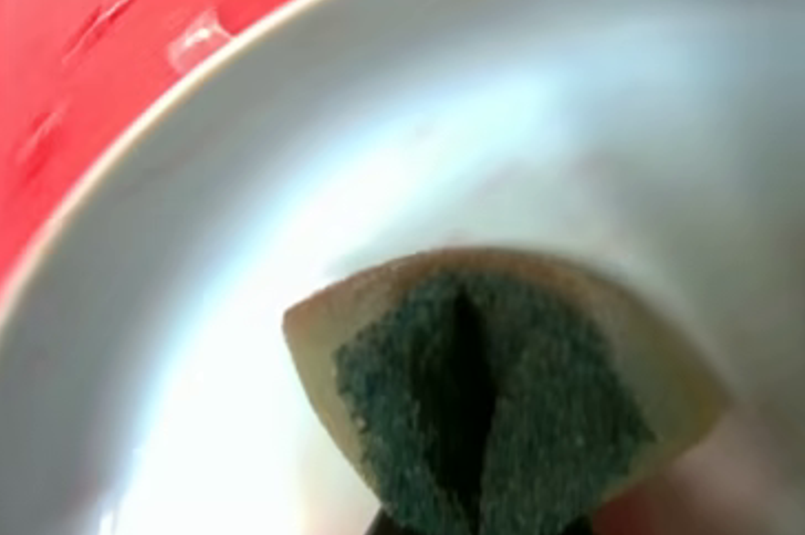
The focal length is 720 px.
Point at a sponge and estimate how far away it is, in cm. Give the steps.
Pixel: (478, 372)
Edges: (364, 478), (611, 280)
Size in the image = √((611 - 364)² + (478 - 280)²) = 317 px
True size ≈ 3.9 cm
Depth = focal length × true size / size in the image = 720 × 3.9 / 317 = 8.9 cm
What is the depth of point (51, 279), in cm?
9.2
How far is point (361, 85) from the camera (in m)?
0.089
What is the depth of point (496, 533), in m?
0.069
